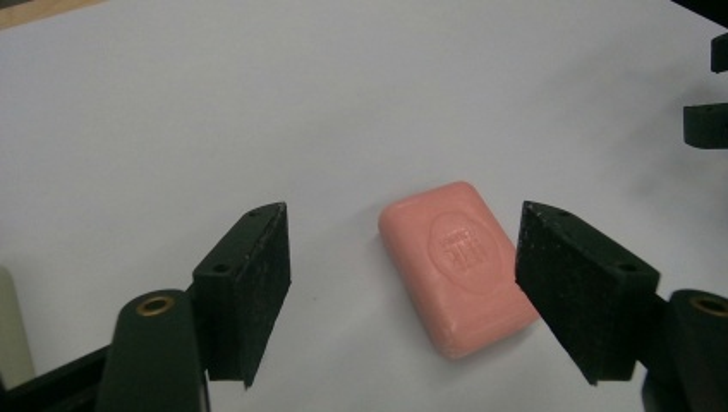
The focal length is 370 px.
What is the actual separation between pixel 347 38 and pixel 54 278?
9.57 inches

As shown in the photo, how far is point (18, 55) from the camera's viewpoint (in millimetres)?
266

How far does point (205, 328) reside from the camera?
7.0 cm

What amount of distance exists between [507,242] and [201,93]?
0.22 meters

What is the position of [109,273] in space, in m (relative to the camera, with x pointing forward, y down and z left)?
(0.187, 0.034, 0.129)

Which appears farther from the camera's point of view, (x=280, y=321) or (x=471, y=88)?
(x=471, y=88)

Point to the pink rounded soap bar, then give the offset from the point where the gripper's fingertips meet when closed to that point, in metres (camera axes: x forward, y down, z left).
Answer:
(459, 265), offset (0.054, 0.019, -0.033)

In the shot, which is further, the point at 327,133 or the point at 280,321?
the point at 327,133

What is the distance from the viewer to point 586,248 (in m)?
0.08

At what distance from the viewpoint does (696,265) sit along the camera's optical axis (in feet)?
0.66

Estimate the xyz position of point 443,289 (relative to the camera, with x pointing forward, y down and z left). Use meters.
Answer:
(0.162, 0.036, -0.035)

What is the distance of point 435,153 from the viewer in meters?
0.23

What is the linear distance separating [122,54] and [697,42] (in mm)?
453

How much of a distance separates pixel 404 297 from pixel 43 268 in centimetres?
18.2

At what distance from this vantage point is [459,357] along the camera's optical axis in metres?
0.17

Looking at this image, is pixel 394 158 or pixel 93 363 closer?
pixel 93 363

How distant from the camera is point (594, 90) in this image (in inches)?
10.63

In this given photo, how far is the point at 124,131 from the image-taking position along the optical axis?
234 millimetres
